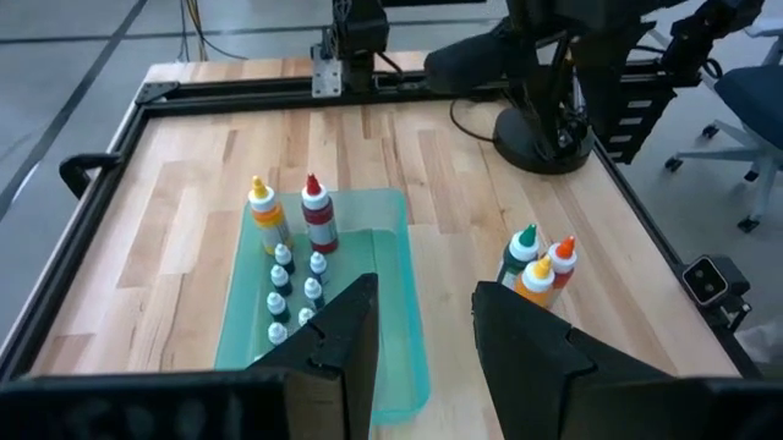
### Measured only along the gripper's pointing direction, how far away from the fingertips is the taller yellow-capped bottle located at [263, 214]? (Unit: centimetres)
31.4 cm

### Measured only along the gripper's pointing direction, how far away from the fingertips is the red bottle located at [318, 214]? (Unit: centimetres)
32.2 cm

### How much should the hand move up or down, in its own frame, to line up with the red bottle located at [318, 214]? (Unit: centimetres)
down: 8.6 cm

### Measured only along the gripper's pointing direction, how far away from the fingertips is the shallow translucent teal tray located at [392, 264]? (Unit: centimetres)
34.6 cm

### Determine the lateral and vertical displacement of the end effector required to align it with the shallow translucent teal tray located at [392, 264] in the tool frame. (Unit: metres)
left: 0.015 m and down: 0.159 m

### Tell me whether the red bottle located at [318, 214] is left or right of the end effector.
left

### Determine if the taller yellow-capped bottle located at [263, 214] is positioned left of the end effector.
yes

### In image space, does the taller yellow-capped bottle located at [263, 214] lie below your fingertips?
no

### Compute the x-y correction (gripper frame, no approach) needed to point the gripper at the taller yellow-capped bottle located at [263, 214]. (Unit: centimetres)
left: 15.5 cm and down: 8.3 cm

